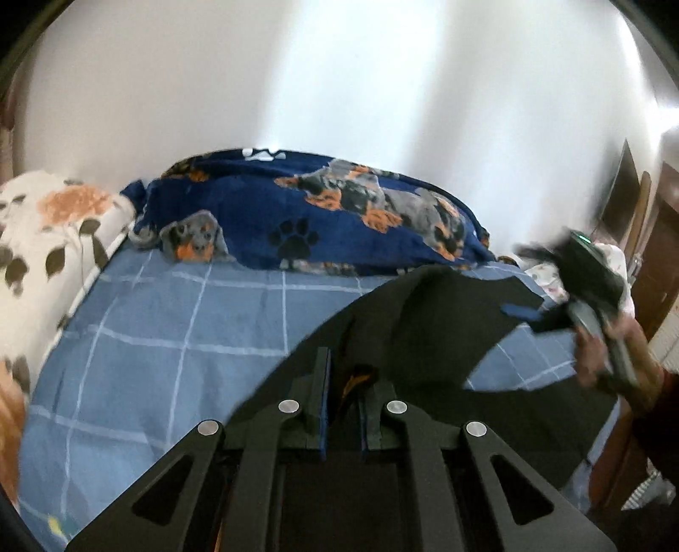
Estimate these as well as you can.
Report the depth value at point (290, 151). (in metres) It's roughly 0.479 m from the lens.
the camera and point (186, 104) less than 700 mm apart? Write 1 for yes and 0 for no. 1
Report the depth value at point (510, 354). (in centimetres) 38.9 cm or so.
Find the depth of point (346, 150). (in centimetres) Roughly 52.2 cm.
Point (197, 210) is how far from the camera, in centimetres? The camera is 37.3 cm from point (197, 210).
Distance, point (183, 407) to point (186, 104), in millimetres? Approximately 529 mm.
